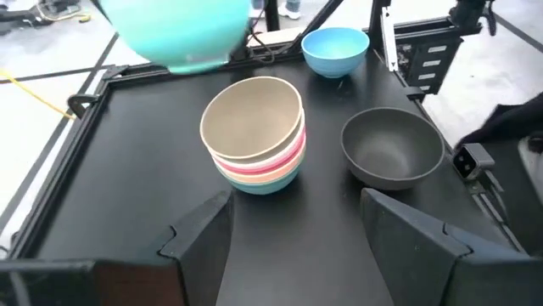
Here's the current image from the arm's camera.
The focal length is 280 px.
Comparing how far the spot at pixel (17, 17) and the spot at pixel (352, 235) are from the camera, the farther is the spot at pixel (17, 17).
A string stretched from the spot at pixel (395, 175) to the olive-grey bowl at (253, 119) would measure 25.1 centimeters.
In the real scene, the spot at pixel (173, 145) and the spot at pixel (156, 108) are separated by 14.9 centimeters, point to point.
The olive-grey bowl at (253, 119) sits 44.7 centimeters from the camera.
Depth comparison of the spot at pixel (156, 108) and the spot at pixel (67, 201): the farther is the spot at pixel (156, 108).
